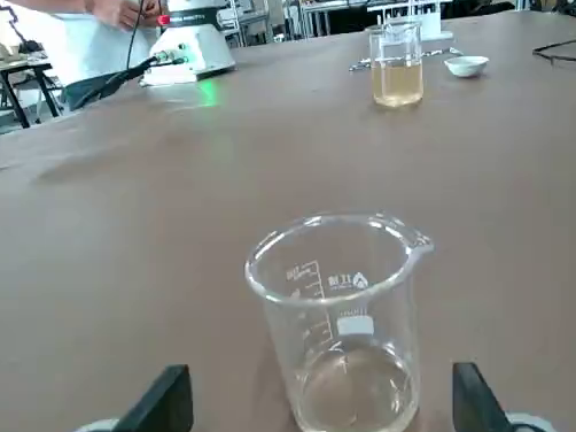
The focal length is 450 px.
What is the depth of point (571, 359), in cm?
18.8
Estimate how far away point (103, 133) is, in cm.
66.9
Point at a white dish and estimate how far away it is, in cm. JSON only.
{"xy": [465, 67], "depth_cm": 69.0}
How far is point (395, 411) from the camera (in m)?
0.175
